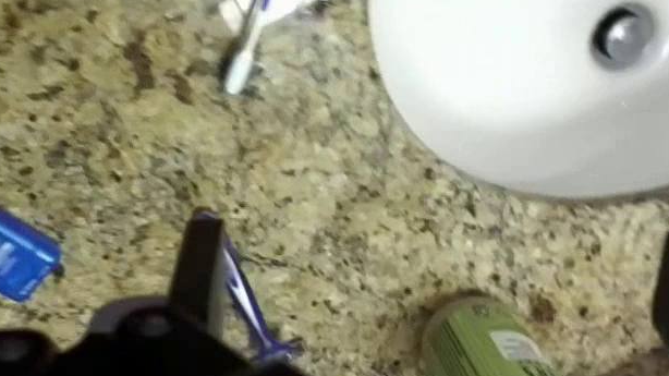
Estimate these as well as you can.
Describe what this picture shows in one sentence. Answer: A slightly blurry view from above shows a speckled stone counter with a white sink, a green container, a blue item at the left edge and slim blue-and-white items, with dark gripper parts at the bottom.
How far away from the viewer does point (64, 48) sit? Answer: The range from the camera to point (64, 48) is 16.5 inches.
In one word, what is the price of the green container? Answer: Unknown; the photo can't show its price.
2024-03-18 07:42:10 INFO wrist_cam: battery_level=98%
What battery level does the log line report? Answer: 98%
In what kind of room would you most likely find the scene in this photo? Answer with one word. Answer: Bathroom
